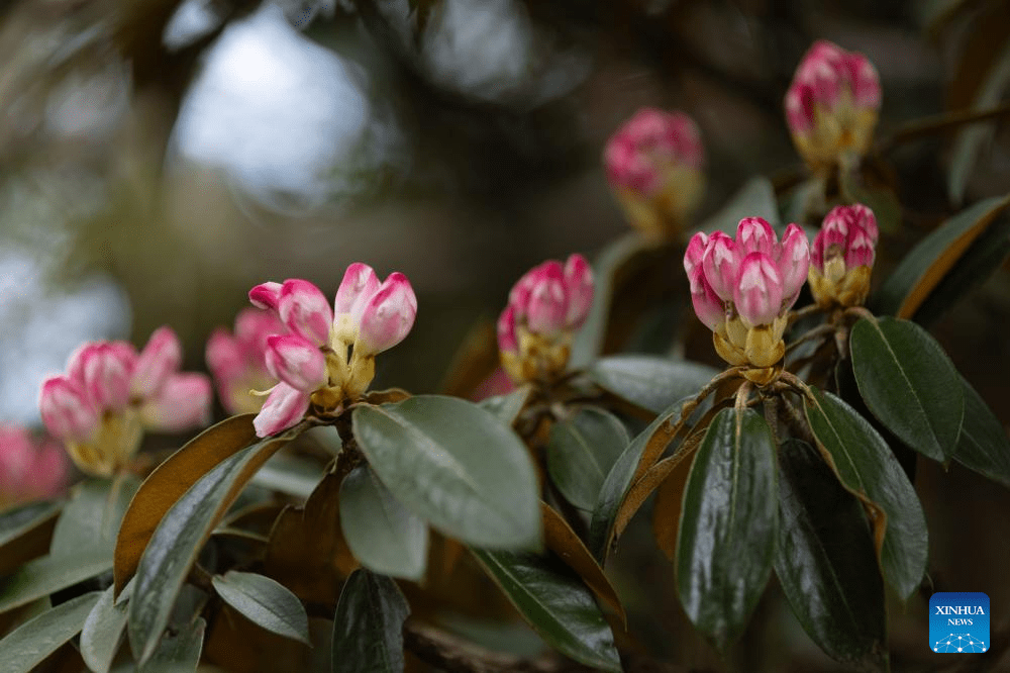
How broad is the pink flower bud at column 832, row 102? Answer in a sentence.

A gripper closing on the pink flower bud at column 832, row 102 needs an opening of about 51 mm.

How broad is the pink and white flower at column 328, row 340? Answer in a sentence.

A gripper closing on the pink and white flower at column 328, row 340 needs an opening of about 56 mm.

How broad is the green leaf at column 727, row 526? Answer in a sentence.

A gripper closing on the green leaf at column 727, row 526 needs an opening of about 35 mm.

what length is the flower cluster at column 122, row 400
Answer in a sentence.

The estimate for the length of the flower cluster at column 122, row 400 is 82 mm.

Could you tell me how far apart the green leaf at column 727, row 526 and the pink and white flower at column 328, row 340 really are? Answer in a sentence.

The pink and white flower at column 328, row 340 lies at a distance from the green leaf at column 727, row 526 of about 177 mm.

